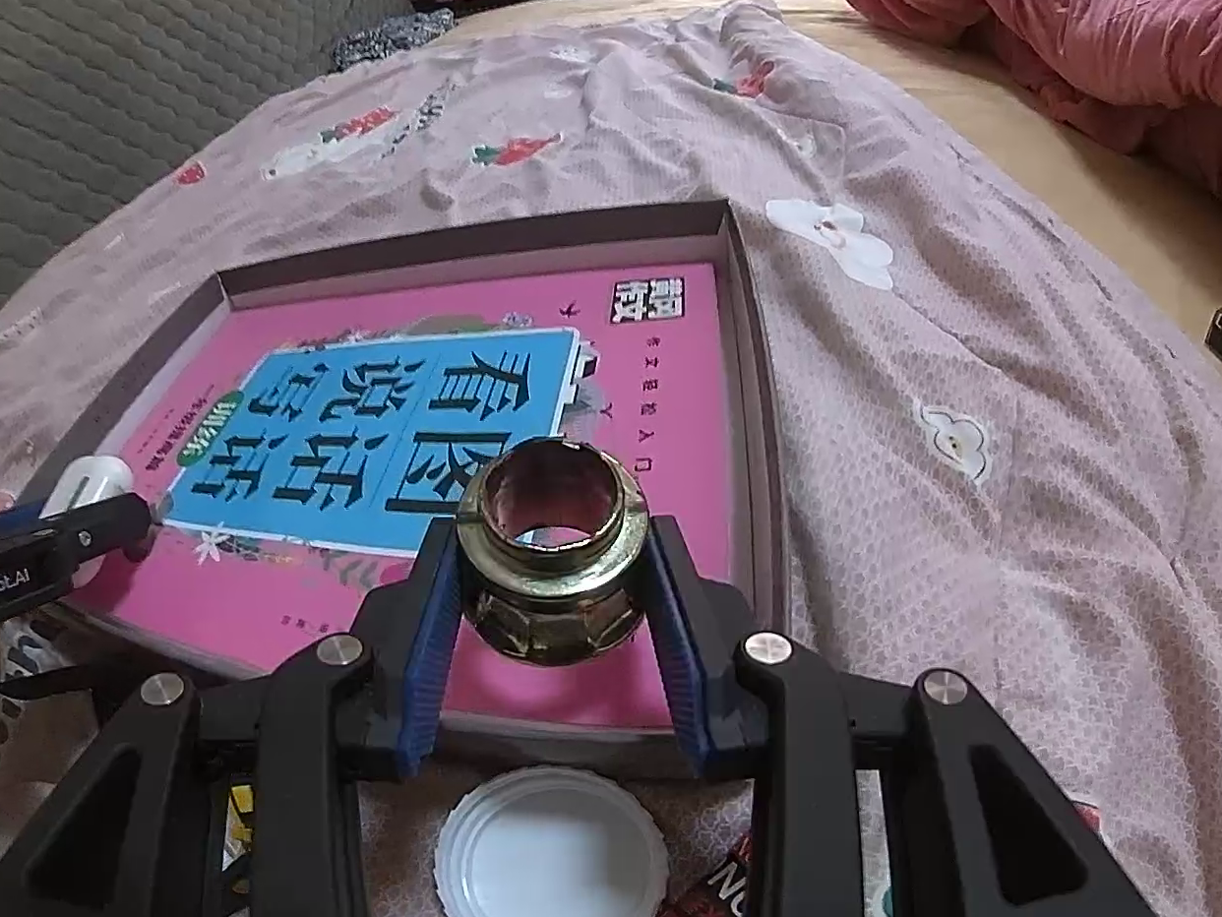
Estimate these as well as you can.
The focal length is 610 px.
The true width of the nut is 0.033 metres.
The z-distance from the camera to the nut is 0.101 metres.
